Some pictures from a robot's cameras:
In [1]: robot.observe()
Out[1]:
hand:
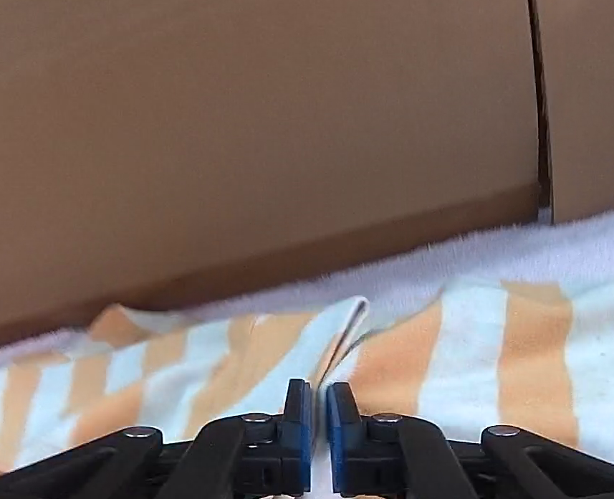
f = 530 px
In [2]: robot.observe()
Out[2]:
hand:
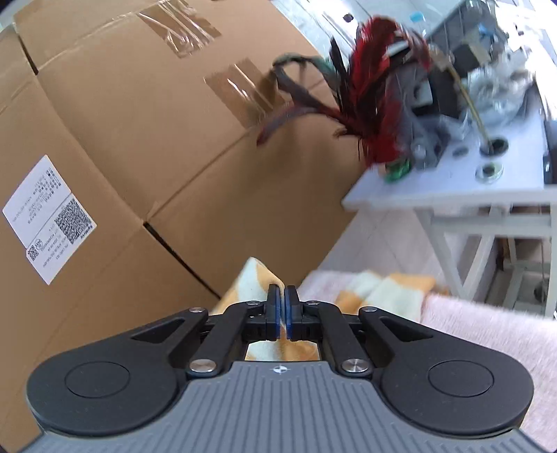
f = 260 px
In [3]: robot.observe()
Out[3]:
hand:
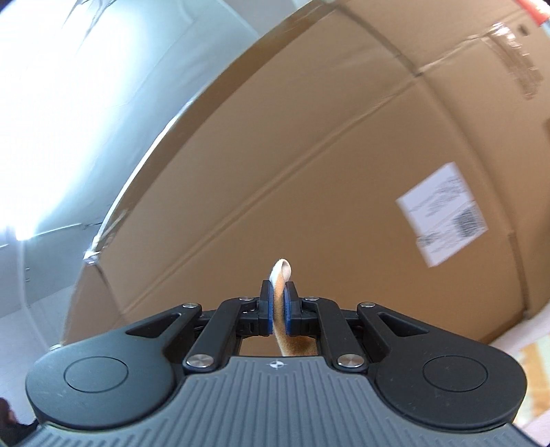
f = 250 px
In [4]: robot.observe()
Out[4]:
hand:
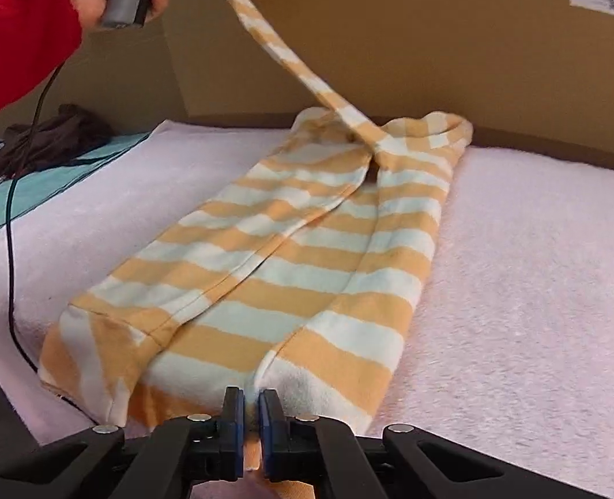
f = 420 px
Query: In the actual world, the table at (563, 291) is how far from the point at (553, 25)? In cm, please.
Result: 31.8
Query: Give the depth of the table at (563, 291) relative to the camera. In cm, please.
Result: 23.1
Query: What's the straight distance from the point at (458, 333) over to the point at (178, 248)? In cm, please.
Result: 19.6
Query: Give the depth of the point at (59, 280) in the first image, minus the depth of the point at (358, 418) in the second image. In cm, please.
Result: 26.4
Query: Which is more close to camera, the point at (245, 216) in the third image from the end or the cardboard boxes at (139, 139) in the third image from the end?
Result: cardboard boxes at (139, 139) in the third image from the end
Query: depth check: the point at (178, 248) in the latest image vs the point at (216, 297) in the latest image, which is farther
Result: point at (178, 248) in the latest image
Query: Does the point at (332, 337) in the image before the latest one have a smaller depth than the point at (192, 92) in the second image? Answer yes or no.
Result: yes
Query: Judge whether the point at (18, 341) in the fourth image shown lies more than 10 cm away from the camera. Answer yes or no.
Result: yes
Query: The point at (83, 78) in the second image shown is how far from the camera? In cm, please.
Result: 16.8
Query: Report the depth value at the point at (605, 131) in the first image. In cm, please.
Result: 23.2
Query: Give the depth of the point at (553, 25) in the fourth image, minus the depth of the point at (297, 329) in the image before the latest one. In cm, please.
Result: 27.5
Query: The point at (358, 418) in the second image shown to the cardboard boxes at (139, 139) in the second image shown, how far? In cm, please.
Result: 24.4
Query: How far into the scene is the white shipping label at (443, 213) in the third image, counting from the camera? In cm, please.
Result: 23.4
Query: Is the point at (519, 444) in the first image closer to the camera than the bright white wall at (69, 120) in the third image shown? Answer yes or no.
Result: yes
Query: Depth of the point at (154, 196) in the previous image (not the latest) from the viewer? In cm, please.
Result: 37.1
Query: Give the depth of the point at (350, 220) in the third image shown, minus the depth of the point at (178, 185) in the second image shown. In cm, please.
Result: 5.3
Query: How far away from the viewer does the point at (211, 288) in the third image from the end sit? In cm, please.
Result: 23.7
